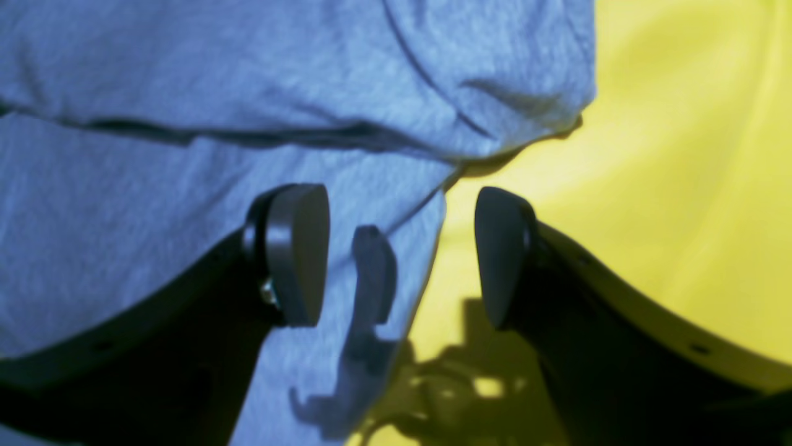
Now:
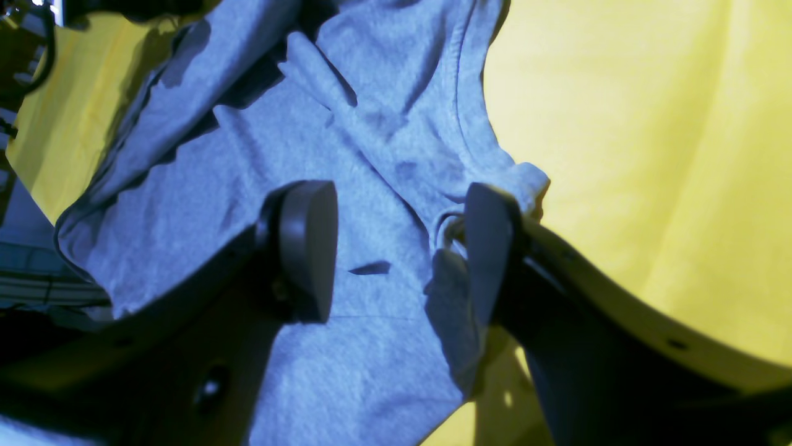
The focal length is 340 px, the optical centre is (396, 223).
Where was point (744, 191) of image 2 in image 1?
[730, 259]
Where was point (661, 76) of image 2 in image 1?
[695, 135]
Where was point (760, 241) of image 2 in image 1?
[731, 303]
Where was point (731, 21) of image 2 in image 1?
[760, 99]
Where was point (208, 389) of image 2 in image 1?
on the gripper
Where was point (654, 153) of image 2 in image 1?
[673, 209]
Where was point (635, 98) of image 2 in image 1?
[669, 150]
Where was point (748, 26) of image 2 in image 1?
[771, 110]
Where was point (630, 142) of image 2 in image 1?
[655, 193]
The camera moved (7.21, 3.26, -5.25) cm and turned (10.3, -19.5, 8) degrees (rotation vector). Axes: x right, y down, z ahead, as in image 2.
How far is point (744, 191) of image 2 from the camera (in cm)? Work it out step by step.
Same point in image 1: (730, 259)
Lens distortion: small
With the camera's turn undone = (730, 259) rotated by (-10.3, 19.5, -8) degrees = (1125, 275)
Shift in x = 1125 - 744 = 381 px
Pixels from centre = 1125 - 396 = 729 px
Depth = (focal length * move right - pixels from centre * move ahead) / shift = (340 * 7.21 - 729 * (-5.25)) / 381 = (2451.4 - (-3827.25)) / 381 = 6278.65 / 381 = 16.5 cm
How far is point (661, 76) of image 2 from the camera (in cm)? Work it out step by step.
Same point in image 1: (695, 135)
Lens distortion: small
With the camera's turn undone = (695, 135) rotated by (-10.3, 19.5, -8) degrees = (950, 103)
Shift in x = 950 - 661 = 289 px
Pixels from centre = 950 - 396 = 554 px
Depth = (focal length * move right - pixels from centre * move ahead) / shift = (340 * 7.21 - 554 * (-5.25)) / 289 = (2451.4 - (-2908.5)) / 289 = 5359.9 / 289 = 18.5 cm
